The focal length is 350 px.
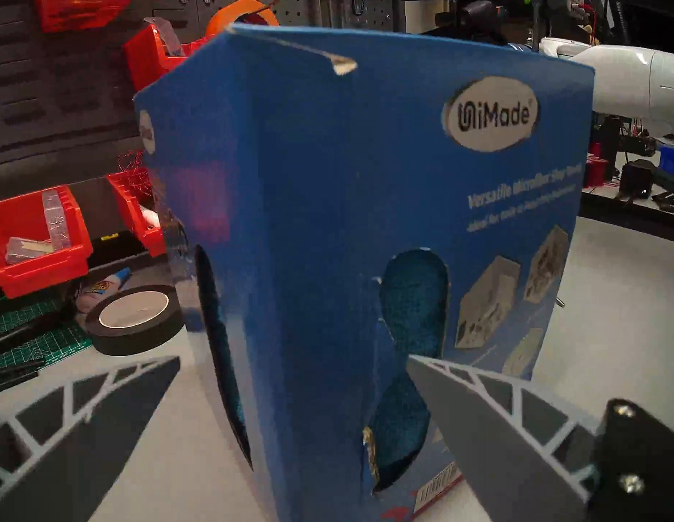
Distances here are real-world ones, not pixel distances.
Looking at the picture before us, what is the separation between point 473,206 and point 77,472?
0.135m

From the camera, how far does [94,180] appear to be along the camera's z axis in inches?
16.18

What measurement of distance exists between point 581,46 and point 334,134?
1.695 ft

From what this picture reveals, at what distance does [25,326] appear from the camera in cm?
34.4

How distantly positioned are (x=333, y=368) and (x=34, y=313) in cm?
50.0

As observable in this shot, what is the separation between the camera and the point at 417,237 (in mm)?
112

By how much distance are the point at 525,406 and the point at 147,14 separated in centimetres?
59.2

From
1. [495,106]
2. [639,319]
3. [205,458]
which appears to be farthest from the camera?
[639,319]

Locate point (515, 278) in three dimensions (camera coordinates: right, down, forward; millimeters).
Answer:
(82, 8, 163)

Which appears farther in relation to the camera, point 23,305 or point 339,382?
point 23,305

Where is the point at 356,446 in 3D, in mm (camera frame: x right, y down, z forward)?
(8, 69, 128)

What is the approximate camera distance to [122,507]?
0.621 ft

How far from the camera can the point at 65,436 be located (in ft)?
0.182

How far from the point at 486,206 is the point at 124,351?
0.356 metres

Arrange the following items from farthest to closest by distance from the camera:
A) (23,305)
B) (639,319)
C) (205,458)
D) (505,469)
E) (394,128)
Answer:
(23,305), (639,319), (205,458), (394,128), (505,469)

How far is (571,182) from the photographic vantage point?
0.557 ft

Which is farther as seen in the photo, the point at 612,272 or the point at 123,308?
the point at 612,272

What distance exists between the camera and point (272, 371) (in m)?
0.097

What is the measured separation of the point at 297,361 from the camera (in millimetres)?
99

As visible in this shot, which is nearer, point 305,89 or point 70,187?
point 305,89

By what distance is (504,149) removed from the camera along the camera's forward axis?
4.95 inches

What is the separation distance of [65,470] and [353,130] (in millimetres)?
98

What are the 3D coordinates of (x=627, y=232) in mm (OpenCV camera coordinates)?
(526, -52, 603)
